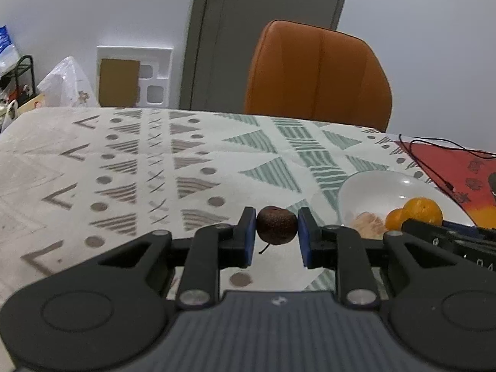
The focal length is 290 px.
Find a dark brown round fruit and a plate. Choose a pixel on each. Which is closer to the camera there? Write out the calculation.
Dark brown round fruit: at (276, 223), depth ≈ 13.3 cm
Plate: at (378, 192), depth ≈ 34.0 cm
Compare the depths: 13.3 < 34.0
Closer to the camera: dark brown round fruit
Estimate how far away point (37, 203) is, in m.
0.208
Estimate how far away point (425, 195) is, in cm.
34.7
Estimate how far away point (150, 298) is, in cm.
5.5
